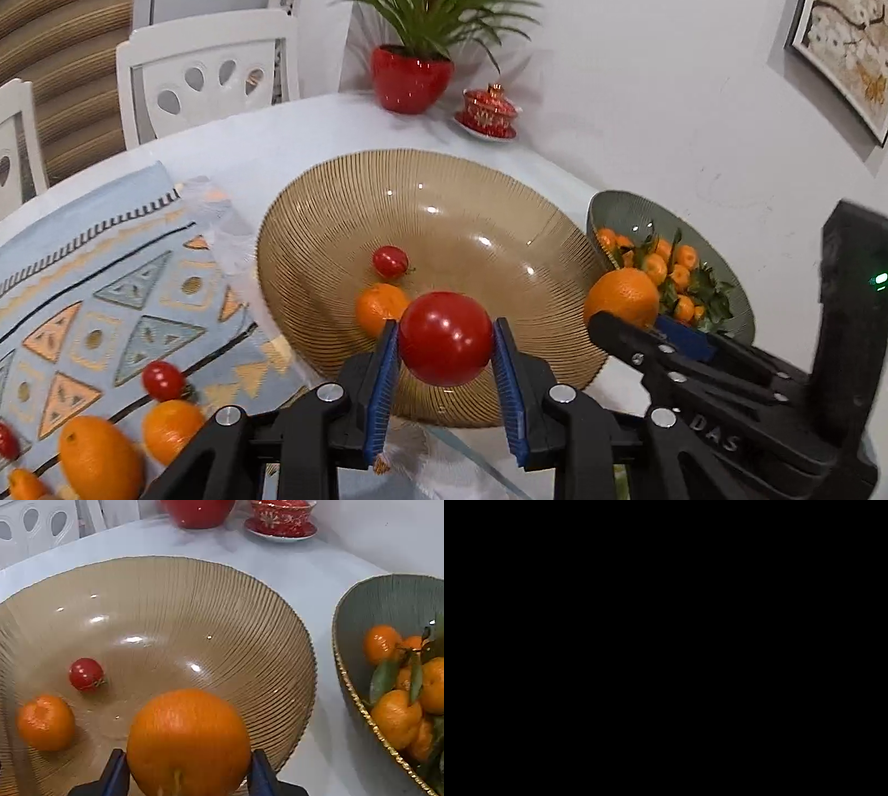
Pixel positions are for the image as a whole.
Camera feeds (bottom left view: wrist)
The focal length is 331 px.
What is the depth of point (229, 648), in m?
0.256
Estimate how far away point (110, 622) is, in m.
0.296
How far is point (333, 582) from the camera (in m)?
0.385
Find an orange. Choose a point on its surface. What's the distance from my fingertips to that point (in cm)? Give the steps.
Where the fingertips would meet: at (189, 766), depth ~ 12.9 cm
Orange: at (189, 747), depth ~ 10.0 cm
Forward = object depth - fingertip depth = 10.0 - 12.9 = -2.9 cm
Right of the fingertips ~ 0.0 cm
Down from the fingertips ~ -1.4 cm
Total distance = sqrt(forward**2 + right**2 + down**2) = sqrt((-2.9)**2 + 0.0**2 + (-1.4)**2) = 3.2 cm
